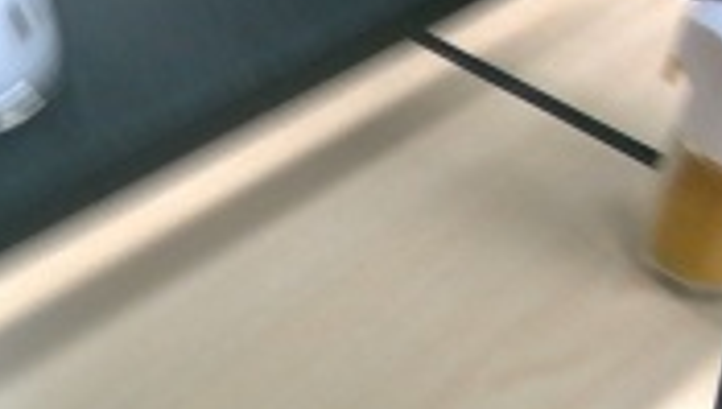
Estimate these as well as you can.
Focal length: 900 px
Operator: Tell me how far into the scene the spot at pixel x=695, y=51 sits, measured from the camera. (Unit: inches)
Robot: 16.1 inches.
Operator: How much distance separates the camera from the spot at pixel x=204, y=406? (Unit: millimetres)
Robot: 407 millimetres.
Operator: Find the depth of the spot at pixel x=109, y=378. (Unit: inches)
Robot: 16.3 inches.
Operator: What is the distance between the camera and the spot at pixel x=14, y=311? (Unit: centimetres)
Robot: 43.7 centimetres.
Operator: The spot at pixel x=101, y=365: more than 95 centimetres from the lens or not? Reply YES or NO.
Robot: NO.
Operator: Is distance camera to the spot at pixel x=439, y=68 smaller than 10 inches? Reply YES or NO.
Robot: NO.
